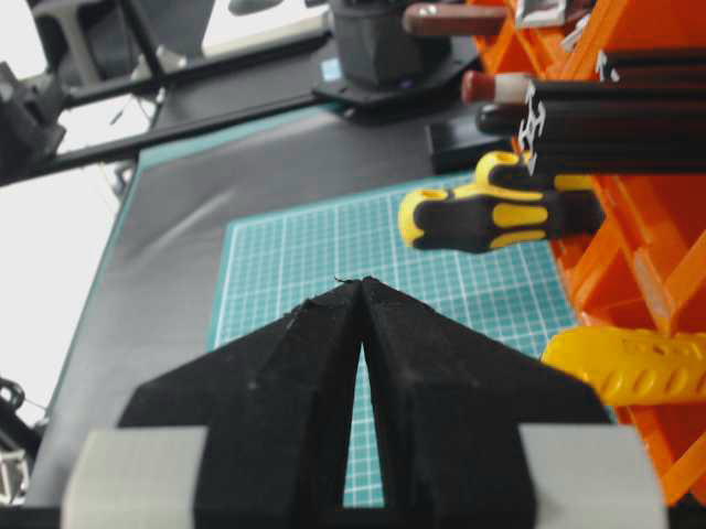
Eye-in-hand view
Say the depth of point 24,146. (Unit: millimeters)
805
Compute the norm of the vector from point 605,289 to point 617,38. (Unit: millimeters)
103
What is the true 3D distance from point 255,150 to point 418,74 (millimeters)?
183
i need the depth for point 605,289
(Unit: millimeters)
280
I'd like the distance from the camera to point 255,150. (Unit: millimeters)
732
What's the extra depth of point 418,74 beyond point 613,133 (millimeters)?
542
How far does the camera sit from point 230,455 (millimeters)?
67
